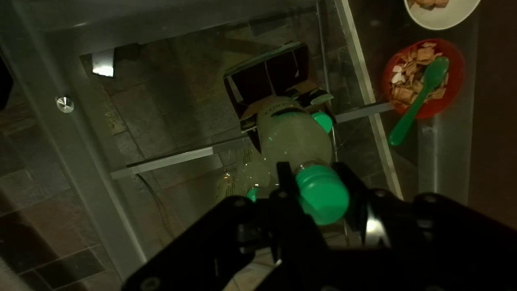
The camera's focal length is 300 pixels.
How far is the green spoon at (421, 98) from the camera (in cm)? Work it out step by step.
True size ≈ 15.6 cm
Endpoints: (395, 145), (444, 57)
Size in the image = √((444 - 395)² + (145 - 57)²) = 101 px
Depth = focal length · true size / size in the image = 300 · 15.6 / 101 = 46.3 cm
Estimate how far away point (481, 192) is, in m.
0.606
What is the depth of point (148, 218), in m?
0.570
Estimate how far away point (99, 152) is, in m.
0.509
